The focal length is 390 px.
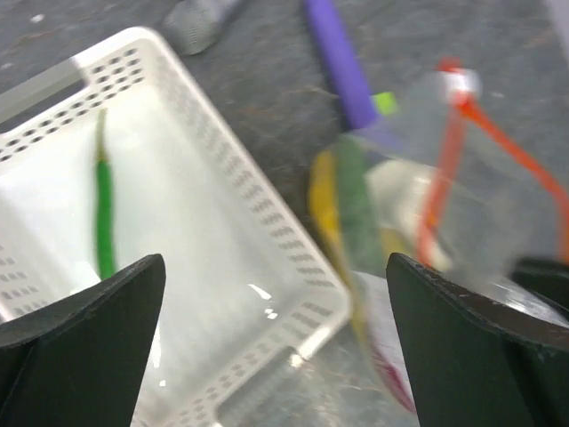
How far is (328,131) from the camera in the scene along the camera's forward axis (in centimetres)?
43.0

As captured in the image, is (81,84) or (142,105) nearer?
(81,84)

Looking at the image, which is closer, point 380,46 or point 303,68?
point 303,68

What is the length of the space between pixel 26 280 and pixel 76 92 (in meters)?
0.170

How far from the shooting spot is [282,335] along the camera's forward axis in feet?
1.119

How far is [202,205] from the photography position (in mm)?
381

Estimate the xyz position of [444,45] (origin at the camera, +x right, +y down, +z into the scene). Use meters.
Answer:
(0.203, -0.213, 0.488)

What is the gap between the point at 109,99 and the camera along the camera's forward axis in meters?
0.355

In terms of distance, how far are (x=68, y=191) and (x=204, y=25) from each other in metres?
0.200

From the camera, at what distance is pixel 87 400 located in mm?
88

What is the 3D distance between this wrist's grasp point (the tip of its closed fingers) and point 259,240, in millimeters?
243

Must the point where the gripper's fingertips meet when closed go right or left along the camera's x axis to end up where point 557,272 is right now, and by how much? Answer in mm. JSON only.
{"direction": "right", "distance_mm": 142}

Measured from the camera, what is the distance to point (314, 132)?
1.395 feet

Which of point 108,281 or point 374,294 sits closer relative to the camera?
point 108,281

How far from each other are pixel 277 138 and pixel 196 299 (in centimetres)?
18.6

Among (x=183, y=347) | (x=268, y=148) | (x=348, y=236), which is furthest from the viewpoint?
(x=268, y=148)

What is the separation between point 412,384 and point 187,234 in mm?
288

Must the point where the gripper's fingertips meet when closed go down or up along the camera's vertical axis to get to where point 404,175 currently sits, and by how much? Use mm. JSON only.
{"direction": "up", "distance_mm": 48}

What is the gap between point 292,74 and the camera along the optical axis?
426 mm

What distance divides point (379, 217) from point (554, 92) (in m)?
0.412

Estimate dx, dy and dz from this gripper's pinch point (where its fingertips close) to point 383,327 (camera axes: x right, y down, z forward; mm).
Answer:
(69, 57, 107)

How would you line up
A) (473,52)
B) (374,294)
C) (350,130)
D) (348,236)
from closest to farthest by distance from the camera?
(374,294) < (348,236) < (350,130) < (473,52)

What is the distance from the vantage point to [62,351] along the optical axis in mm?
78

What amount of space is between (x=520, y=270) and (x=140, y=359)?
0.641ft

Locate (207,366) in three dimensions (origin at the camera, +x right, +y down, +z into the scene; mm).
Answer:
(-73, 145, 364)

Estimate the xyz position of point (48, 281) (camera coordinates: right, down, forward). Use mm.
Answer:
(-208, 60, 335)

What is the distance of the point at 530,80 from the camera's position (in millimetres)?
521
